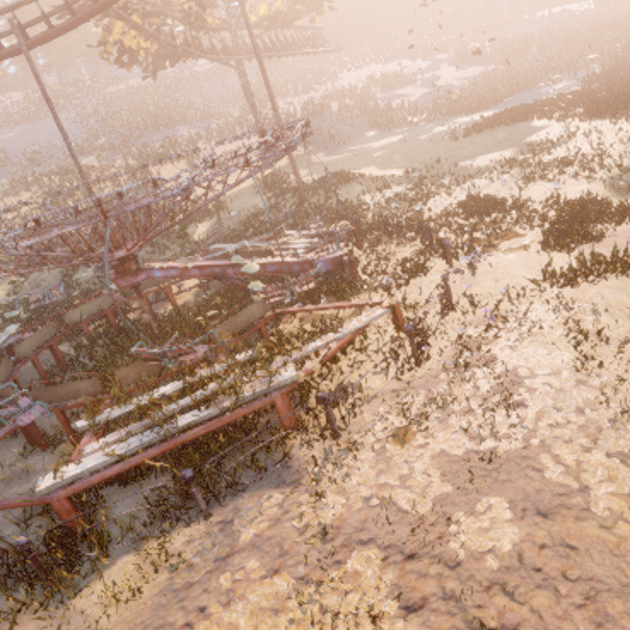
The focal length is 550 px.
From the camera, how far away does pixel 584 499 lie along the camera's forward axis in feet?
18.5

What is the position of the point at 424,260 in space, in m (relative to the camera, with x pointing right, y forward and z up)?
(2.56, 12.35, 1.28)

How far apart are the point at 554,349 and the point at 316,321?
487 cm

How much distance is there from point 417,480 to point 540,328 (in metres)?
3.67

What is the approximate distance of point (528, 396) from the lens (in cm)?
717

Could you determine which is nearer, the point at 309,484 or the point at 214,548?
the point at 214,548

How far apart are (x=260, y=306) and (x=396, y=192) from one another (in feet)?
34.3

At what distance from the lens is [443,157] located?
23.2 meters

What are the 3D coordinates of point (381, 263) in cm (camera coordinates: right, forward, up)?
(181, 1423, 137)

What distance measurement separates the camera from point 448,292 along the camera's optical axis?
1027 centimetres

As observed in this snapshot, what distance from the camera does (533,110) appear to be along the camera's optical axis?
2433 centimetres

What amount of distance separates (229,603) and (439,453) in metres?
2.90

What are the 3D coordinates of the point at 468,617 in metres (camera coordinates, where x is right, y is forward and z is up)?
(1.37, 4.81, -2.64)

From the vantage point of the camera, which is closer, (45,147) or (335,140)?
(335,140)

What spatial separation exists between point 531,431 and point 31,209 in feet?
127

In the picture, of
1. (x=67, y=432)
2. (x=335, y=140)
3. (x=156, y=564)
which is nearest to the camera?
(x=156, y=564)

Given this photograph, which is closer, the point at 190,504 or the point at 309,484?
the point at 309,484

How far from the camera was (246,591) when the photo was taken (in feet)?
19.4

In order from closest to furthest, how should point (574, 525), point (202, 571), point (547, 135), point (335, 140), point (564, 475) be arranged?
1. point (574, 525)
2. point (564, 475)
3. point (202, 571)
4. point (547, 135)
5. point (335, 140)

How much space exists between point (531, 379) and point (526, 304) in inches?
97.1

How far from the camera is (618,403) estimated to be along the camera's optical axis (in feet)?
22.0

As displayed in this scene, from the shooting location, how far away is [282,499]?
701 cm

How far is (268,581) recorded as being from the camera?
232 inches
